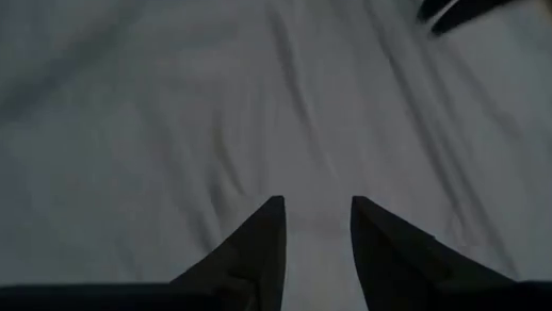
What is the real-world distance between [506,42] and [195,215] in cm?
38.7

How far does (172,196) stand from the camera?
0.766 feet

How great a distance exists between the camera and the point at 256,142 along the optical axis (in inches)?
10.18

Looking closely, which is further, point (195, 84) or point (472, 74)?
point (472, 74)

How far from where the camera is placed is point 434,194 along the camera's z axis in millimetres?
314

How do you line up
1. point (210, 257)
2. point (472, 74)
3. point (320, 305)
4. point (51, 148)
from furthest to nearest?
point (472, 74) → point (320, 305) → point (51, 148) → point (210, 257)

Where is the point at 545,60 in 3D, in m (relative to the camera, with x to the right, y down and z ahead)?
(0.327, -0.116, 0.400)

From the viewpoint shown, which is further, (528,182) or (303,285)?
(528,182)

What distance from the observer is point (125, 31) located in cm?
23.5

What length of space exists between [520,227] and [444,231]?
10.8cm

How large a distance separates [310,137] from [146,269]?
14.9 cm

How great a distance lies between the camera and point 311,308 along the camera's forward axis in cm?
25.8

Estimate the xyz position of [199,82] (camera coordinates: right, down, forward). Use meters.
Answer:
(-0.054, -0.052, 0.248)

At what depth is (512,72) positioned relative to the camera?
1.228ft

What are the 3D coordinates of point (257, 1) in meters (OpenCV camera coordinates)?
(-0.015, -0.122, 0.272)

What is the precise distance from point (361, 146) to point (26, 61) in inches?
9.55

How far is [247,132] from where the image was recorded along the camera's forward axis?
0.843 ft

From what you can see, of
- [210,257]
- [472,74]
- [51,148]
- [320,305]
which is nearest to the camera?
[210,257]

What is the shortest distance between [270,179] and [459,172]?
19.7 cm

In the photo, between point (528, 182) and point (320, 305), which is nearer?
point (320, 305)

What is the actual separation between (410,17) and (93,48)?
278mm

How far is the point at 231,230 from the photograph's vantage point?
245 millimetres

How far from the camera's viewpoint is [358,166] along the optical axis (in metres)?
0.287
